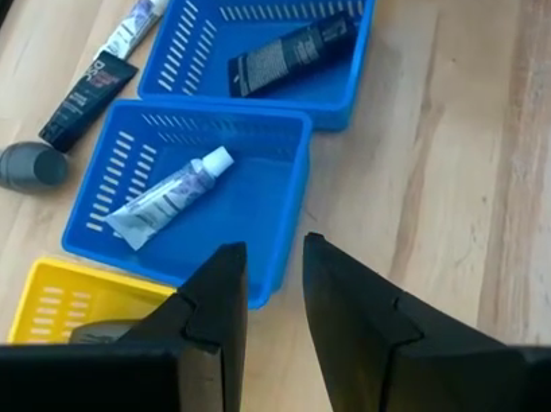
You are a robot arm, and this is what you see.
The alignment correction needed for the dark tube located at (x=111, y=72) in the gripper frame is 5 inches left and 0 inches up.
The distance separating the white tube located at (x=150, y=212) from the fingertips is 8 inches.
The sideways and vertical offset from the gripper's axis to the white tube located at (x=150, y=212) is 3 inches left and 3 inches down.
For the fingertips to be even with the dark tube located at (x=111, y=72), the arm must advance 12 inches.
